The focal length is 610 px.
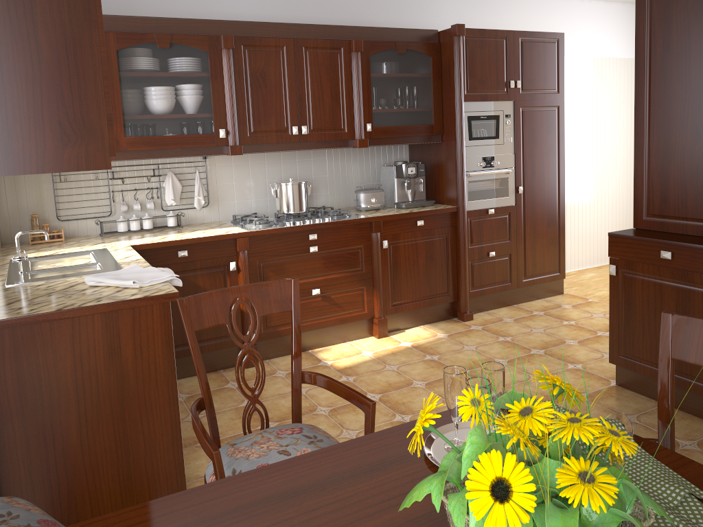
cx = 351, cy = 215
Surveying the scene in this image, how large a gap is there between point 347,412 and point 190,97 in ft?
6.32

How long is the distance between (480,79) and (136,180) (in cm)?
240

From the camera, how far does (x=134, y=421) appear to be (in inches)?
83.3

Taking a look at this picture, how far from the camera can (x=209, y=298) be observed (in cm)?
159

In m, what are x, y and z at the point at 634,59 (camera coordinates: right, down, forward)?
(2.69, -1.48, 5.78)

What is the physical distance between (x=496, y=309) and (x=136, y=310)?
10.0 ft

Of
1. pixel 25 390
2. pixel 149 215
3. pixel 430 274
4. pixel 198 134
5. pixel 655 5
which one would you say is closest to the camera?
pixel 25 390

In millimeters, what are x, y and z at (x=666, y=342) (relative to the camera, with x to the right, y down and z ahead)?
(632, 256, 1217)

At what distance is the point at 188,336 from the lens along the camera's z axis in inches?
59.9

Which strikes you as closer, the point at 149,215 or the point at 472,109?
the point at 149,215

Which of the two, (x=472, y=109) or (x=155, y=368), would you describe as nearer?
(x=155, y=368)

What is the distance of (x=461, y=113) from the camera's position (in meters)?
4.10

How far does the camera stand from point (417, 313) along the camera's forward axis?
4.19 metres

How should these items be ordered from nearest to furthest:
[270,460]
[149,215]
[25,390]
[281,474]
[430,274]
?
[281,474] → [270,460] → [25,390] → [149,215] → [430,274]

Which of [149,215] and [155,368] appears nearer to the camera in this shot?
[155,368]

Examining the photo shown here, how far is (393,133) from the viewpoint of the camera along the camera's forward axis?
13.4ft

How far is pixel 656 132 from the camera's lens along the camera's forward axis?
2.88 meters

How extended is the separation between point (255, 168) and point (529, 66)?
212 centimetres

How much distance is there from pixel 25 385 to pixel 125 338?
33 cm

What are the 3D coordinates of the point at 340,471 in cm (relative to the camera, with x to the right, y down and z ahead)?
(-2, 44, 104)

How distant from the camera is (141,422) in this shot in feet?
6.98

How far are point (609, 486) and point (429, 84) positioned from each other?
373 centimetres

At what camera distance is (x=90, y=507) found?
6.80 feet
